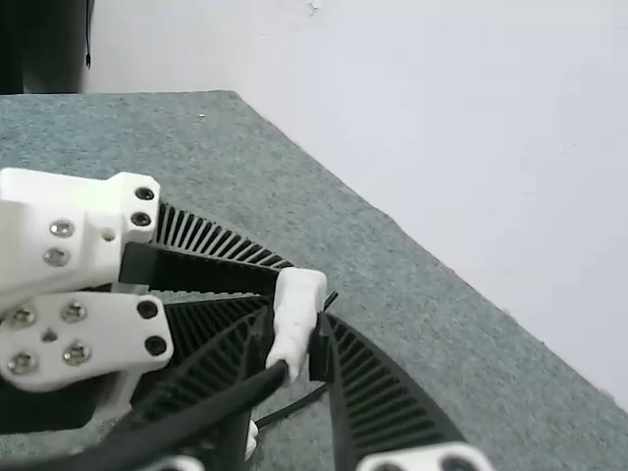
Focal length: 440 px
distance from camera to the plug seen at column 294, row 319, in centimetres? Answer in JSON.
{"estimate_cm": 11.9}
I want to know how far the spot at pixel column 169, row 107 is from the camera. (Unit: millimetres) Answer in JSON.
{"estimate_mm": 640}
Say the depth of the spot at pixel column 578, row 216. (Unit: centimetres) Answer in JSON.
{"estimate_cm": 43.4}
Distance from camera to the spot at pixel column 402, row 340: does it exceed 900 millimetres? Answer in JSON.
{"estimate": false}
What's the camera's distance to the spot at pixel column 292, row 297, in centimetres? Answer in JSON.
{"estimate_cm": 12.7}
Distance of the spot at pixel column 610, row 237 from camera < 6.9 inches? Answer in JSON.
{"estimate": false}
